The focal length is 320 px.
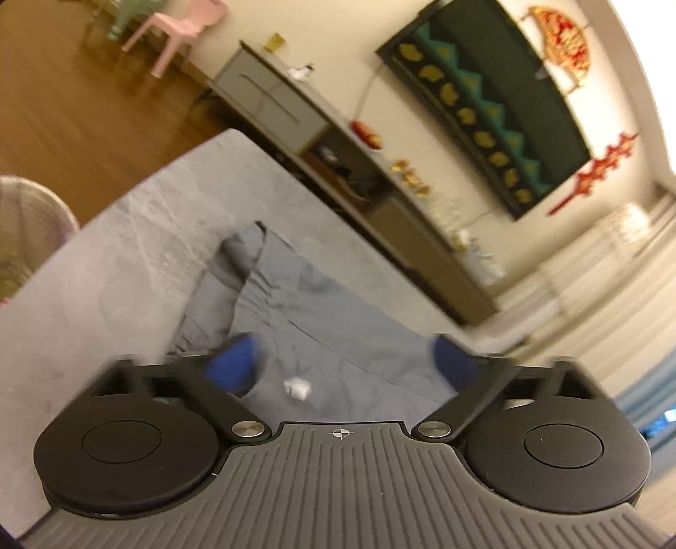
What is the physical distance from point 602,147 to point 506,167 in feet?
3.17

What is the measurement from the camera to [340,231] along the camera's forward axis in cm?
58.0

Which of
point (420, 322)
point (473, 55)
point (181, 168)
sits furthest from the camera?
point (473, 55)

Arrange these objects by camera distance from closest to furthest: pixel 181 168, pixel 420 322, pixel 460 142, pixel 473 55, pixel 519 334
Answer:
pixel 181 168
pixel 420 322
pixel 473 55
pixel 460 142
pixel 519 334

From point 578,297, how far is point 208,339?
253.5cm

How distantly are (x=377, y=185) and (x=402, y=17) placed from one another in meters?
1.09

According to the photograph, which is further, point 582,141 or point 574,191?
point 574,191

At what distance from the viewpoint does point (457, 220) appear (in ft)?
6.57

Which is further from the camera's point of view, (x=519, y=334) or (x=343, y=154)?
(x=519, y=334)

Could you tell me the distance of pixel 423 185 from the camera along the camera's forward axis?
2.00 meters

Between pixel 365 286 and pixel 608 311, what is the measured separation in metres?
2.37

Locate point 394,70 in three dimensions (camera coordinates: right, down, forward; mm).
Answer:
(279, -1107, 1522)

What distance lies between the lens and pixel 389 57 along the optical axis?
1.47 m

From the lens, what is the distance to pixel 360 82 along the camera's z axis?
1665 millimetres

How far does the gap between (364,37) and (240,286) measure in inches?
72.33

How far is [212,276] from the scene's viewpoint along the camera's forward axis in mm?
273

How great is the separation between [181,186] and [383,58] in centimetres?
164.1

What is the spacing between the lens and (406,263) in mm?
1884

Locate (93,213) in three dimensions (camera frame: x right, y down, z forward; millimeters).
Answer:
(-711, -145, 658)

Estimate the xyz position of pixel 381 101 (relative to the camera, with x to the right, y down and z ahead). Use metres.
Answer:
(0.216, -0.997, 1.723)

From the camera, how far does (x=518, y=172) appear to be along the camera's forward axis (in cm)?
180.3

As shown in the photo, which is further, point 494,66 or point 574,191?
point 574,191

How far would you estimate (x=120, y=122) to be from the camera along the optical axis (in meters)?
0.91
